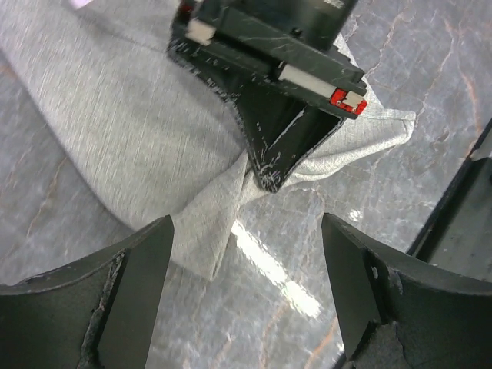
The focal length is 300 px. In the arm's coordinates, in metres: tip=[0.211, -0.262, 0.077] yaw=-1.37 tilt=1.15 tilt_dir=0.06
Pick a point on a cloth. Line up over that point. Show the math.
Cloth: at (151, 138)
Going straight down, the gripper lands at: (222, 233)
Gap right in the picture ≈ -0.051 m
Gap up in the picture ≈ 0.065 m
Picture right, in the arm's axes = (cos(yaw), sin(yaw)) = (cos(-1.37), sin(-1.37)) = (0.199, -0.980)
Picture up, in the arm's axes = (-sin(yaw), cos(yaw)) = (0.980, 0.199)
Move = gap right · picture right + gap up · picture up = -0.051 · (0.199, -0.980) + 0.065 · (0.980, 0.199) = (0.054, 0.063) m
New position = tip + move = (0.211, -0.262) + (0.054, 0.063) = (0.265, -0.199) m
Distance to move = √(0.054² + 0.063²) = 0.083 m
Lined up to begin with (within 0.02 m)? 0.083 ≥ 0.02, so no
